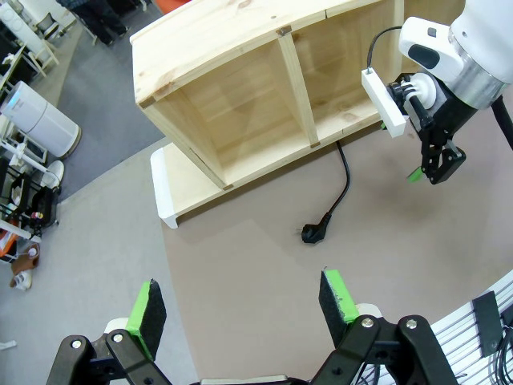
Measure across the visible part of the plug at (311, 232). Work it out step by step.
Real size ~ 5.7 cm
Edge pixels: (301, 238), (328, 224)
Size in pixels = sqrt((328 - 301)**2 + (238 - 224)**2) = 30 px
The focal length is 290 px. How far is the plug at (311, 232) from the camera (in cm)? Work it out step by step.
Depth = focal length * real size / size in pixels = 290 * 5.7 / 30 = 55.1 cm
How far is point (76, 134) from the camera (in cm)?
245.0
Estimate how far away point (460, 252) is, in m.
0.44
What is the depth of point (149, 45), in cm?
38.7
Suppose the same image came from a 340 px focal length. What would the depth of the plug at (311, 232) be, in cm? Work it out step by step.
Depth = focal length * real size / size in pixels = 340 * 5.7 / 30 = 64.6 cm
